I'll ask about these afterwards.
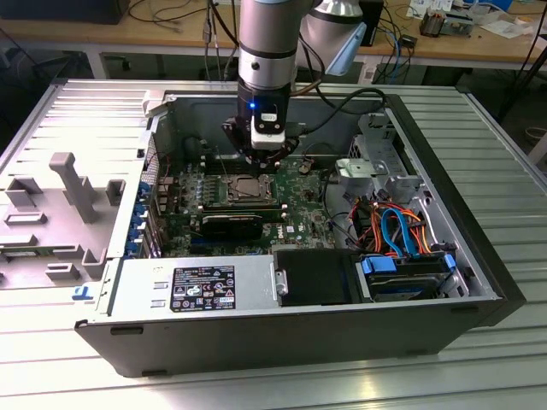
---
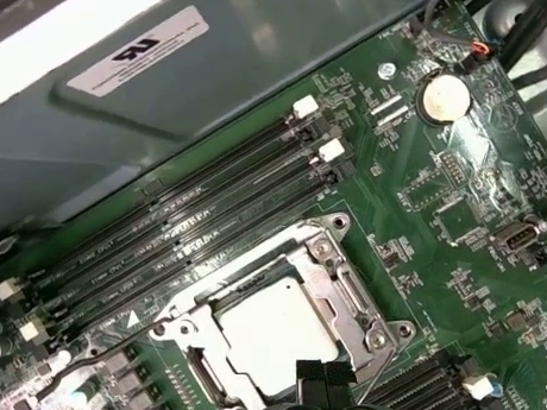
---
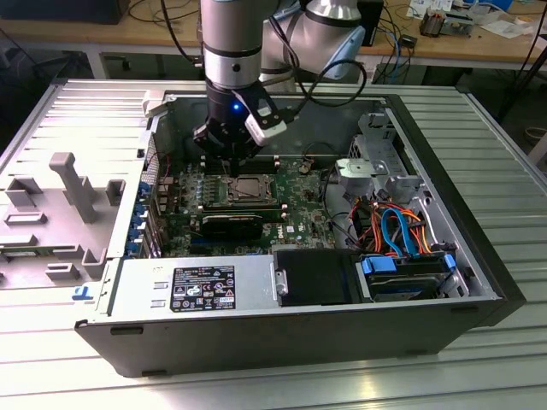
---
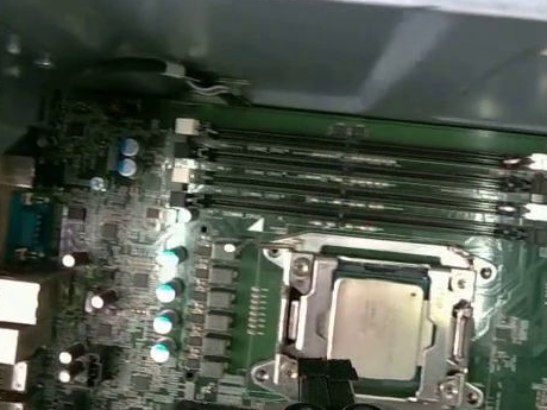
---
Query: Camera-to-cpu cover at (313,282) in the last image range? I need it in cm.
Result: 20.5
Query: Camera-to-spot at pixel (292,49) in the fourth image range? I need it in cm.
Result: 13.6
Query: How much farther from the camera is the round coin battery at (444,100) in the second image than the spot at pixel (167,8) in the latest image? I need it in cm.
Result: 8.2
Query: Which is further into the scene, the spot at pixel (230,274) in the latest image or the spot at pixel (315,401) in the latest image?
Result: spot at pixel (230,274) in the latest image
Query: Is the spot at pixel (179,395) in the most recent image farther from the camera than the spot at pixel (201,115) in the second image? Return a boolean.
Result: true
